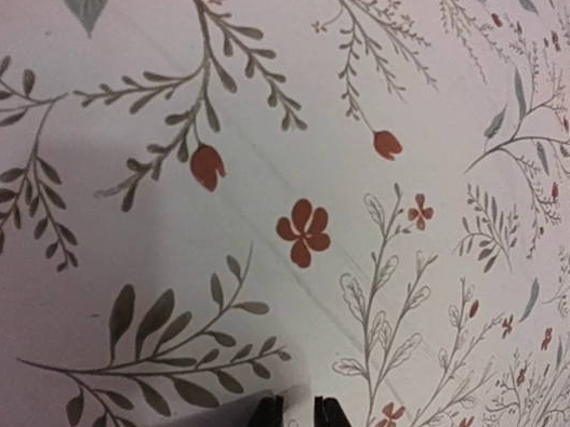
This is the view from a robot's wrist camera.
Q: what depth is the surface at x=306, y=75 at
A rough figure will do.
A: 4 inches
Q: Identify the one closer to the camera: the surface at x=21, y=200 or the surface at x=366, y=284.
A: the surface at x=21, y=200
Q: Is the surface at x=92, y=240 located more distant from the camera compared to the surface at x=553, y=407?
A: nope
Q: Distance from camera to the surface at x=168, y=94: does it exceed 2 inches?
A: yep
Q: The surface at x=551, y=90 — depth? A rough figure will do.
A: 7 inches
